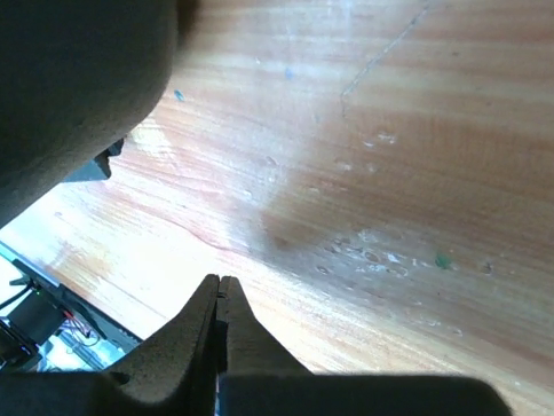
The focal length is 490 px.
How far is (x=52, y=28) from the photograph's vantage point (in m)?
0.066

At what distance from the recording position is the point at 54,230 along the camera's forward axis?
339mm

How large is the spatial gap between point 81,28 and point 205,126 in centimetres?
4.7

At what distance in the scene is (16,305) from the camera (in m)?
0.632

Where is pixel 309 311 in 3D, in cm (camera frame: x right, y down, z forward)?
(1.0, 3.3, 15.6)

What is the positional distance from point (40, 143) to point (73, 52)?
15mm

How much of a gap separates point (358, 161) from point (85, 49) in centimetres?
5.0

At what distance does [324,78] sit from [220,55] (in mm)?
23

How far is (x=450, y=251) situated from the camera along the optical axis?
0.094m

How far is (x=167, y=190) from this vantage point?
15.6 centimetres

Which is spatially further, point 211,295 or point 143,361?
point 211,295

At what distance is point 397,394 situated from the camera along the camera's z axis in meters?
0.033

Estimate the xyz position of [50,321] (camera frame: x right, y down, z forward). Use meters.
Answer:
(-0.300, 0.151, 0.629)

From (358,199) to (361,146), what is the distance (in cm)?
1.5

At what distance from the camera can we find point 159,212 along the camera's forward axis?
17.5 centimetres

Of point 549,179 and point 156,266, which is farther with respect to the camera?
point 156,266

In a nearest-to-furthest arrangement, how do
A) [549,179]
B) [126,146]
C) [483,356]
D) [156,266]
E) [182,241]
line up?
[549,179] < [483,356] < [126,146] < [182,241] < [156,266]

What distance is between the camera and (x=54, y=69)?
69 mm

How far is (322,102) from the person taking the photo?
3.38 inches

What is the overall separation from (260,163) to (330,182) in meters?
0.019

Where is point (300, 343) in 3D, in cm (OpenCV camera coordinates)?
(0.9, 5.1, 18.4)

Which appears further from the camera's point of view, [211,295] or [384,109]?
[211,295]

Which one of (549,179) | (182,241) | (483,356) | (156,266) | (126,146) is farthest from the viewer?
(156,266)
